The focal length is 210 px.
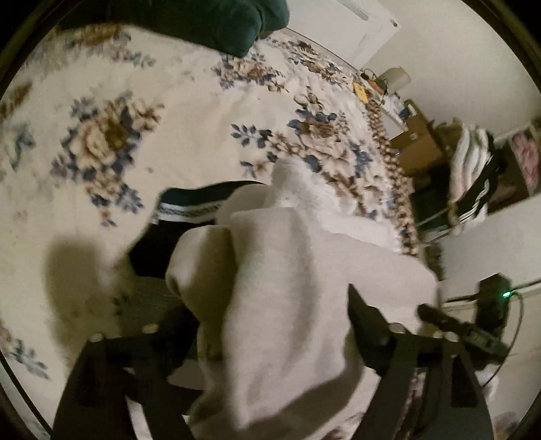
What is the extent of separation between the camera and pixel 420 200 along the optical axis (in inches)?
57.76

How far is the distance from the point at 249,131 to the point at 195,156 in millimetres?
106

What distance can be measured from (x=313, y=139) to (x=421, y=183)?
66.94 inches

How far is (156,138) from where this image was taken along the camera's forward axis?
0.23 metres

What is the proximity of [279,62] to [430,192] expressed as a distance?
64.14 inches

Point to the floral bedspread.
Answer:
[135,101]

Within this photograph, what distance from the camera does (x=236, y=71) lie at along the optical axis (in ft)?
1.13

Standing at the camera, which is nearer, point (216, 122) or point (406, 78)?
point (216, 122)

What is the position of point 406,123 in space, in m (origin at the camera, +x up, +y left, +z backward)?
(0.816, -1.076, -1.234)

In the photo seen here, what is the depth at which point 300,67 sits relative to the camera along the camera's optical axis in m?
0.48

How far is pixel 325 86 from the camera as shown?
50.9 centimetres

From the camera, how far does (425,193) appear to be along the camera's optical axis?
1.42 meters

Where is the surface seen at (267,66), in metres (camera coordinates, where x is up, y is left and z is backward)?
(0.392, 0.007, -0.399)

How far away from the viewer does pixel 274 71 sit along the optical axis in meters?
0.41

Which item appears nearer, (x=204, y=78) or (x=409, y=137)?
(x=204, y=78)

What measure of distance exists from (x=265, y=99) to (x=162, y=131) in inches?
8.59

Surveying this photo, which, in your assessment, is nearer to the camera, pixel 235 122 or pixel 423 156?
pixel 235 122

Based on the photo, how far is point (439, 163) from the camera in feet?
4.10
